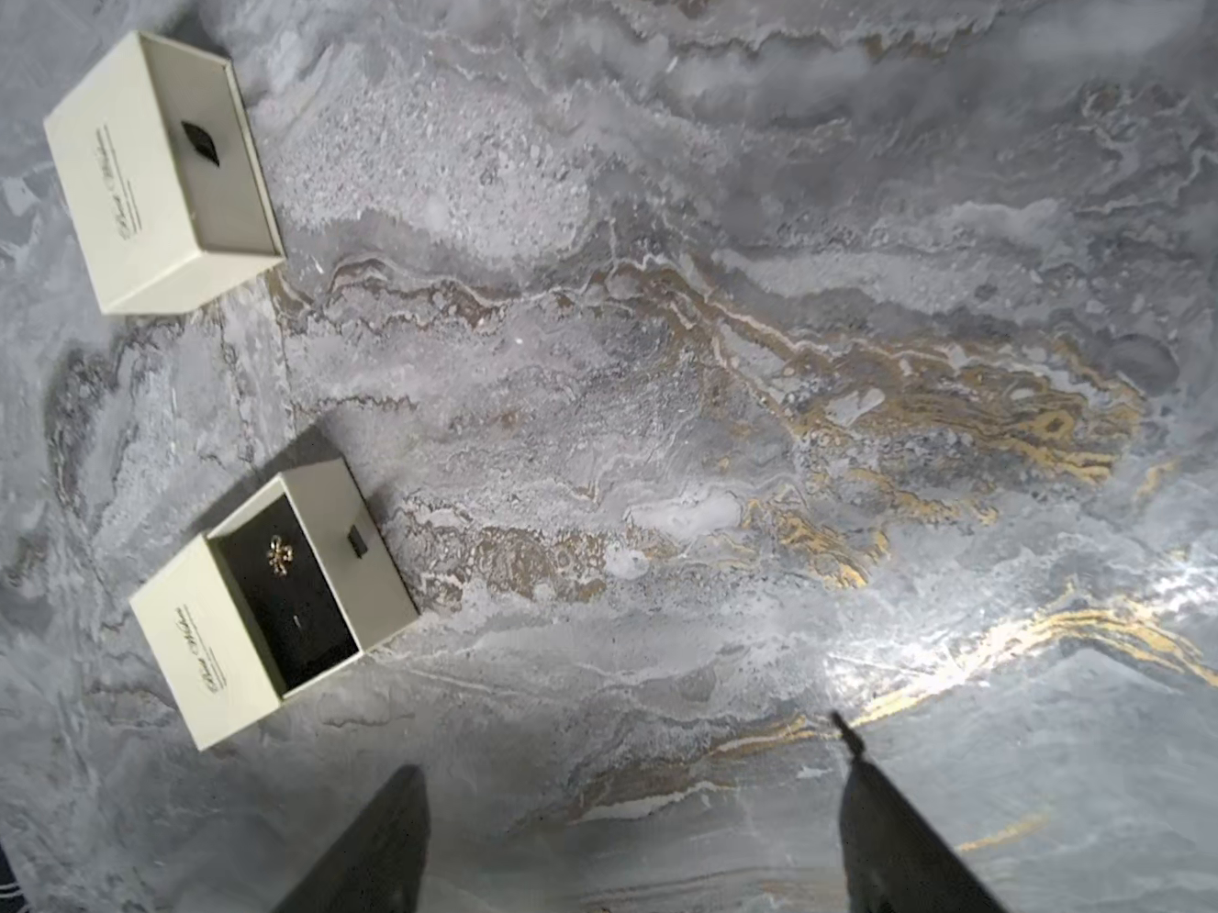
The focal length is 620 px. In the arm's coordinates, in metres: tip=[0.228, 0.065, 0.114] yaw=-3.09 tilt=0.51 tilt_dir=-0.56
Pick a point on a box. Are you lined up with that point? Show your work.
Box: pixel (150, 131)
Spot straight below the gripper: (791, 564)
Error right in the image ≈ -0.238 m
Error up in the image ≈ 0.134 m
Image right, in the arm's axes = (cos(yaw), sin(yaw)) = (cos(-3.09), sin(-3.09)) = (-0.999, -0.052)
Image up, in the arm's axes = (-sin(yaw), cos(yaw)) = (0.052, -0.999)
Move = error right · image right + error up · image up = -0.238 · (-0.999, -0.052) + 0.134 · (0.052, -0.999) = (0.245, -0.121) m
Target = tip + move = (0.228, 0.065) + (0.245, -0.121) = (0.473, -0.056) m
Distance to move = √(0.245² + (-0.121)²) = 0.273 m
Lined up (within 0.02 m)? 0.273 ≥ 0.02, so no
